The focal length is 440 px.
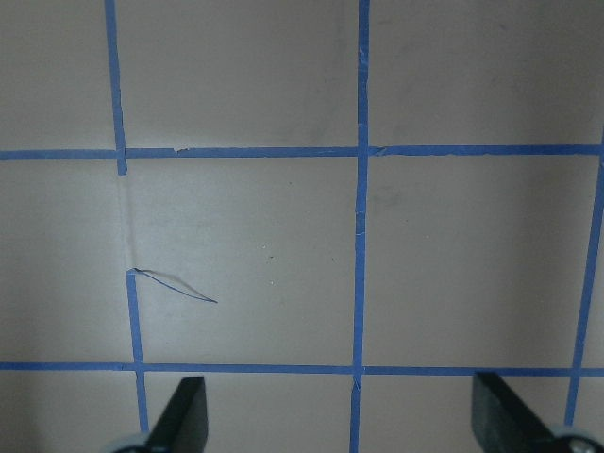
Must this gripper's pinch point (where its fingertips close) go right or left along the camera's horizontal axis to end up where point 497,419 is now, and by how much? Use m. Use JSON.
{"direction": "right", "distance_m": 0.044}

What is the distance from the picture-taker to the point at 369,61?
1.383 feet

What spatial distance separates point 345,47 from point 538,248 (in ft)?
0.927

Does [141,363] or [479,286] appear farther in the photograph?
[141,363]

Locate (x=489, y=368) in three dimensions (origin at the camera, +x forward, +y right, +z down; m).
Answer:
(0.484, 0.204, 0.157)

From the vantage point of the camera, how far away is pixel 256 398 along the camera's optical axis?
0.502 meters

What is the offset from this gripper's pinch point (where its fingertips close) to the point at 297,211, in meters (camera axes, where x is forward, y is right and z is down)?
(0.295, -0.018, -0.073)

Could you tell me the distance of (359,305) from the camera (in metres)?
0.474

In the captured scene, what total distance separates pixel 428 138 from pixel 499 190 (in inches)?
3.54

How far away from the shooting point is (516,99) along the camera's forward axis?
42.4 cm

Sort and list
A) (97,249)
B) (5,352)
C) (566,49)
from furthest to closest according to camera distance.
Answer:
(5,352) → (97,249) → (566,49)

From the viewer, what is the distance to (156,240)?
46.7 centimetres

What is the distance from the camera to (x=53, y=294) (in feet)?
1.590

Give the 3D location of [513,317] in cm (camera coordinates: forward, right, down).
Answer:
(47.0, 22.5, 9.8)

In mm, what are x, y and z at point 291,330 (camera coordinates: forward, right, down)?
(483, -14, 115)

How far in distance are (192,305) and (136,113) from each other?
0.209 meters

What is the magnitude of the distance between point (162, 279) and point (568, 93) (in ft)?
1.482

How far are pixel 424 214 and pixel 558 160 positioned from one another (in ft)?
0.460

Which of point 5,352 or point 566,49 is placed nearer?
point 566,49

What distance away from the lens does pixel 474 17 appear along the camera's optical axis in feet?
1.345

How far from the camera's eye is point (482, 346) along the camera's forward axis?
47.9cm

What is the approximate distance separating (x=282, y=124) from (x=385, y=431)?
364 mm

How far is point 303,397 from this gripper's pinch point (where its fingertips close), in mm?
366

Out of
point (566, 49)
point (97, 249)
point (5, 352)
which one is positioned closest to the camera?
point (566, 49)

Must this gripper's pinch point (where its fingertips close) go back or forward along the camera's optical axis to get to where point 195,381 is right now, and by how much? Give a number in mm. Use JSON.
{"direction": "back", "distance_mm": 20}

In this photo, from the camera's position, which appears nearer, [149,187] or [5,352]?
[149,187]

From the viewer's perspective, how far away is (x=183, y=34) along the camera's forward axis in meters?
0.422
